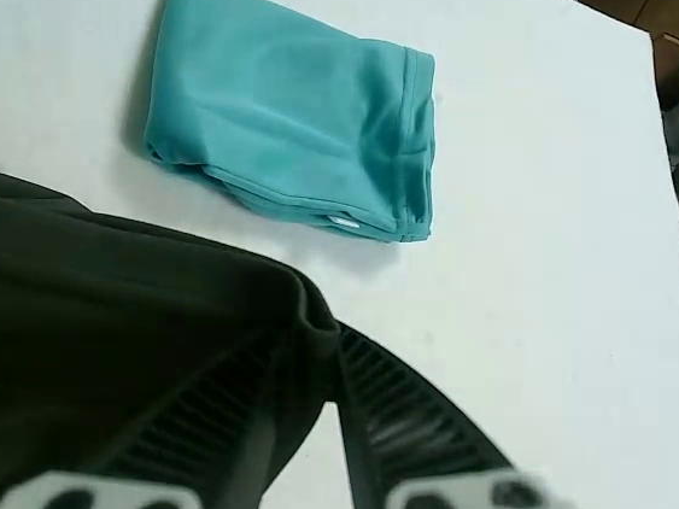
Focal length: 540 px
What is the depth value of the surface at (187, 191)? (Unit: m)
0.289m

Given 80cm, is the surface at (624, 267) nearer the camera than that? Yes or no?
Yes

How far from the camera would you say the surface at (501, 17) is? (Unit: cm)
43.7cm

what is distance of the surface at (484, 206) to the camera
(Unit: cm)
37.5cm

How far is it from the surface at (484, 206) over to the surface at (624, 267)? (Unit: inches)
5.3in

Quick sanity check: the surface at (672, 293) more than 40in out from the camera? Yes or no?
No

